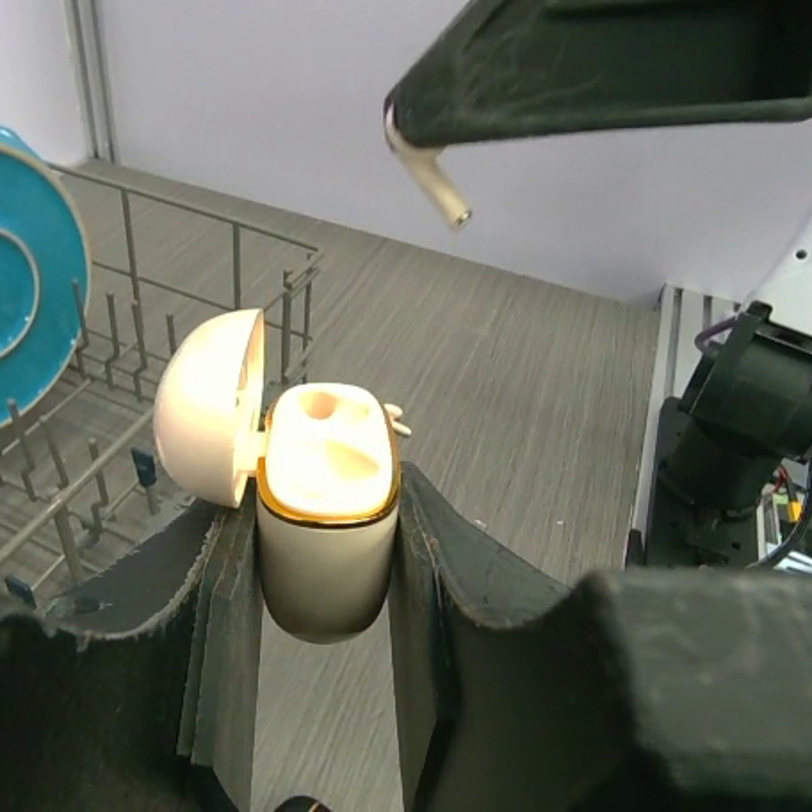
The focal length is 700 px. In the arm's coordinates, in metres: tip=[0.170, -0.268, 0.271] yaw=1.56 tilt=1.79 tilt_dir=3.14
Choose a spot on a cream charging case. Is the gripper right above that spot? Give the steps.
Cream charging case: pixel (323, 456)
Going straight down, the gripper lands at: (326, 474)
Error right in the image ≈ -0.001 m
Error up in the image ≈ -0.025 m (measured in the arm's xy plane; from this camera angle, the point appears above the landing spot)
Image right, in the arm's axes = (cos(yaw), sin(yaw)) = (cos(1.56), sin(1.56)) = (0.011, 1.000)
Image up, in the arm's axes = (-sin(yaw), cos(yaw)) = (-1.000, 0.011)
Move = error right × image right + error up × image up = -0.001 × (0.011, 1.000) + (-0.025) × (-1.000, 0.011) = (0.025, -0.001) m
Target = tip + move = (0.170, -0.268) + (0.025, -0.001) = (0.195, -0.269) m
Length of the move = √(0.025² + (-0.001)²) = 0.025 m
Lined up (within 0.02 m)? 0.025 ≥ 0.02, so no
